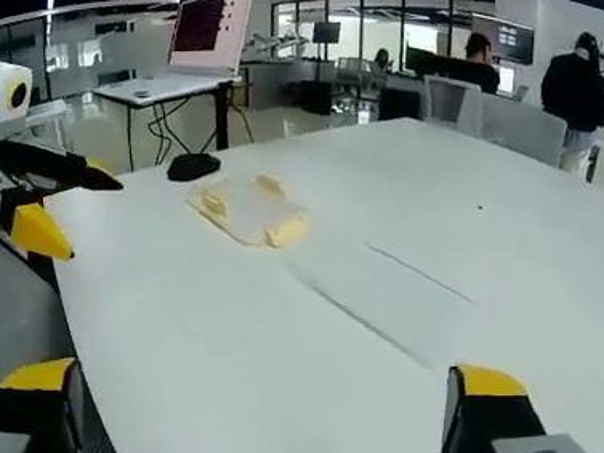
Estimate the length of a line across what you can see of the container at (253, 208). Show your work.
True size ≈ 14.8 cm
Edges: (199, 211), (306, 211)
Size in the image = 306 − 199 = 107 px
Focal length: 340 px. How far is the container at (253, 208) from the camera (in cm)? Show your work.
Depth = focal length × true size / size in the image = 340 × 14.8 / 107 = 47.0 cm
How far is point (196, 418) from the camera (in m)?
0.197
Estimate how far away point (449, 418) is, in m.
0.074
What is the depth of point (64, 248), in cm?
20.1
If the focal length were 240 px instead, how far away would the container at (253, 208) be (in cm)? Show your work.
Depth = focal length × true size / size in the image = 240 × 14.8 / 107 = 33.2 cm
